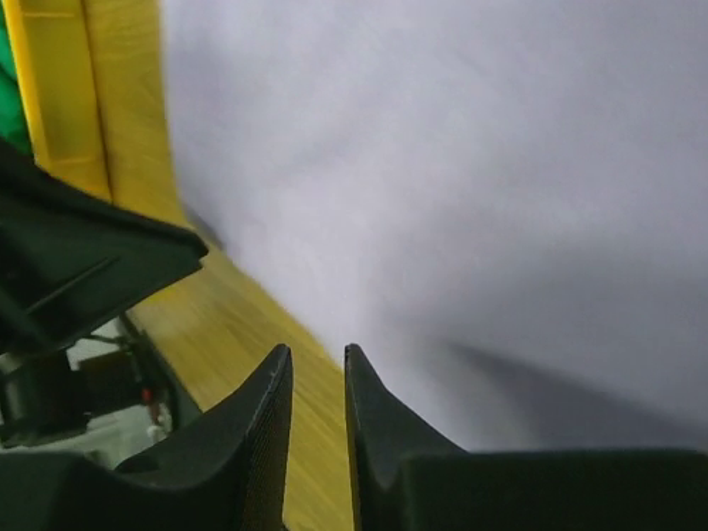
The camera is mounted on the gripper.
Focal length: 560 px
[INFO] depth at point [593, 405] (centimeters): 13.0
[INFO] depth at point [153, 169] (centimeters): 40.7
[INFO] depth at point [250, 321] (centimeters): 30.8
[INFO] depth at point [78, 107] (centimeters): 49.6
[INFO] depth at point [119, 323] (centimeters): 59.9
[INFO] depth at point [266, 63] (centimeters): 22.9
